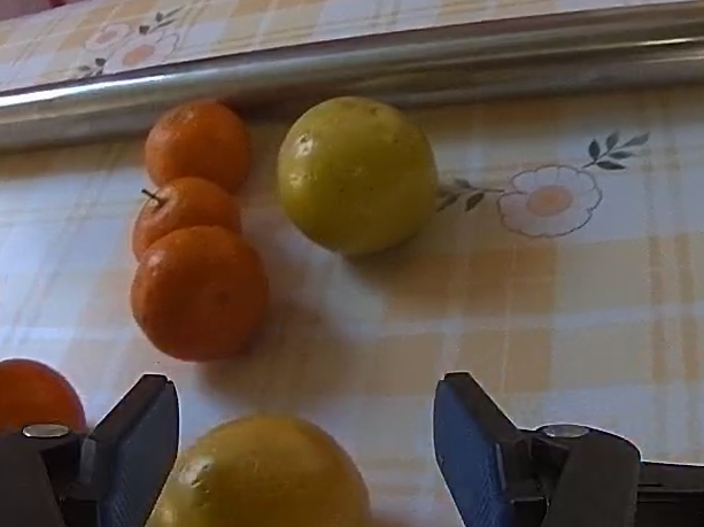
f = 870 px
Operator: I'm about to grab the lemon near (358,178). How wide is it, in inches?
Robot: 1.8 in wide.
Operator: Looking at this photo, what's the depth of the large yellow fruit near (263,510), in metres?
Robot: 0.166 m, roughly.
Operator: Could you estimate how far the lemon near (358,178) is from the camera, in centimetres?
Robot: That's 24.3 cm.
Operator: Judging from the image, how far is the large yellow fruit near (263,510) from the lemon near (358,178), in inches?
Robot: It comes to 4.1 in.
